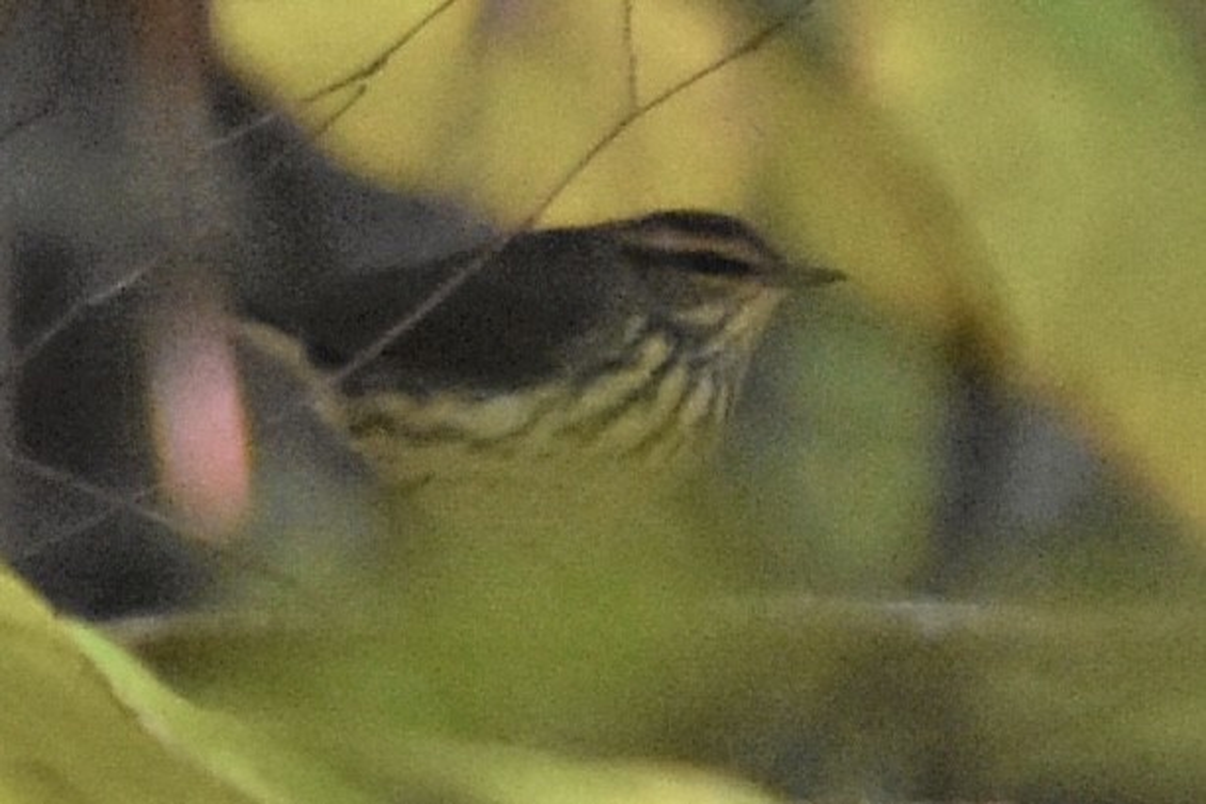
Input: Width across the bird at pixel (x=543, y=344), please.
a: 8.0 inches b: 3.7 inches c: 1.7 inches d: 0.8 inches
Output: c
Input: What is the depth value of the bird at pixel (x=543, y=344)?
a: 28.4 inches b: 12.8 inches c: 19.0 inches
Output: c
